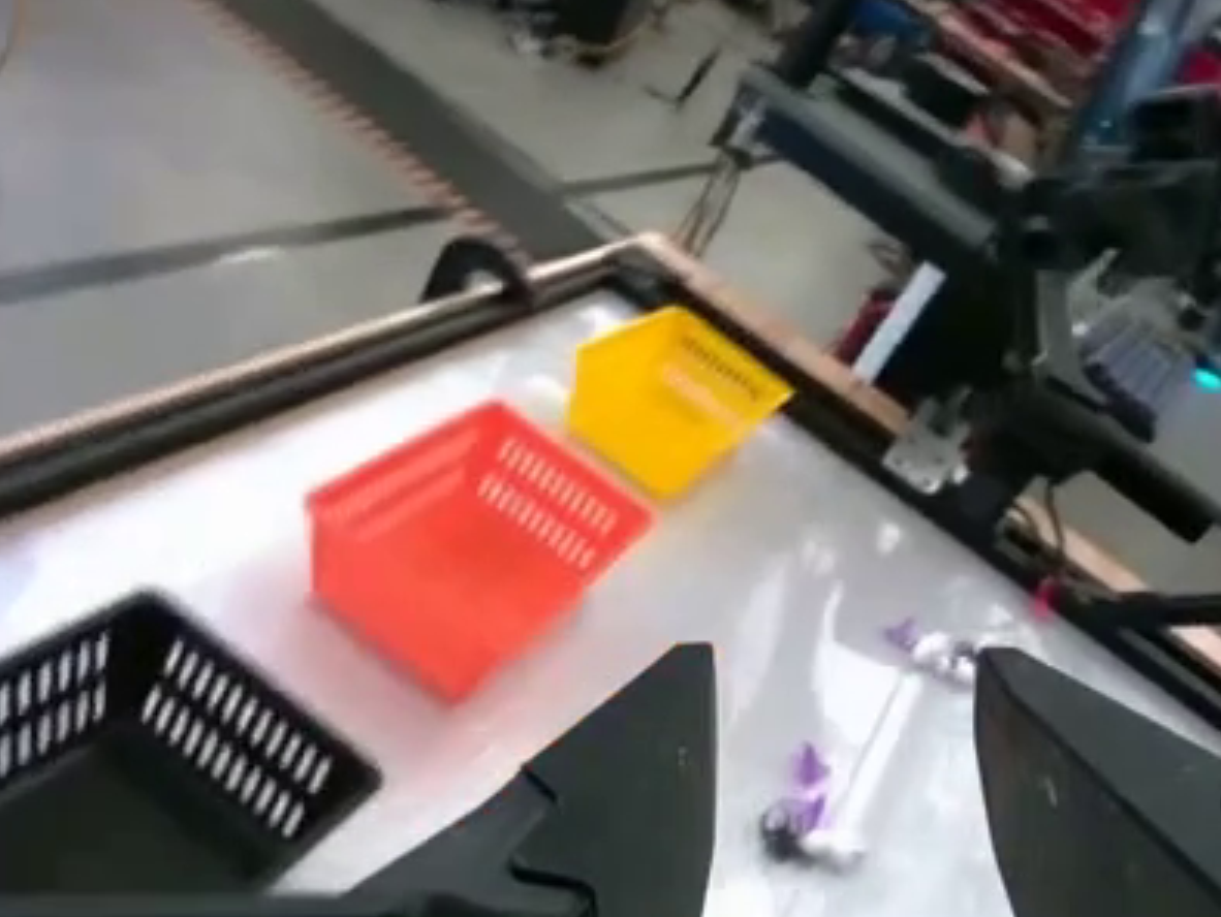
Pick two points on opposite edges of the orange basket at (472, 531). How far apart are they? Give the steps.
Real size ≈ 11.6 cm
Edges: (386, 457), (550, 621)
Apparent size = √((550 − 386)² + (621 − 457)²) = 232 px
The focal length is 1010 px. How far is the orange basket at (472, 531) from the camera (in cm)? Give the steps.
Distance from the camera = focal length × real size / apparent size = 1010 × 11.6 / 232 = 50.5 cm
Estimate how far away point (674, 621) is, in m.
0.576
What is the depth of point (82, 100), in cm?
225.0
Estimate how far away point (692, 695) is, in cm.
9.2
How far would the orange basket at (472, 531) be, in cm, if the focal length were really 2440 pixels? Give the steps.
Distance from the camera = focal length × real size / apparent size = 2440 × 11.6 / 232 = 122.0 cm
